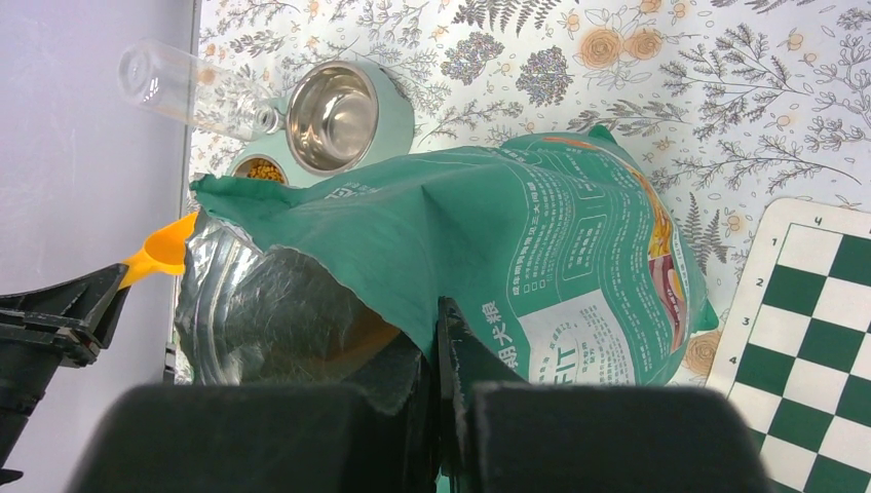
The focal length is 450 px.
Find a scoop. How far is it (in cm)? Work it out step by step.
Pixel: (158, 257)
Edges: (150, 235), (170, 274)
Apparent size = sqrt((170 - 150)^2 + (274 - 235)^2) = 44 px
Actual size ≈ 5.2 cm
Depth = focal length * actual size / apparent size = 450 * 5.2 / 44 = 53.2 cm
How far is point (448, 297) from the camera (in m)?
0.151
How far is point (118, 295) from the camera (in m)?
0.480
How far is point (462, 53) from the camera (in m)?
0.508
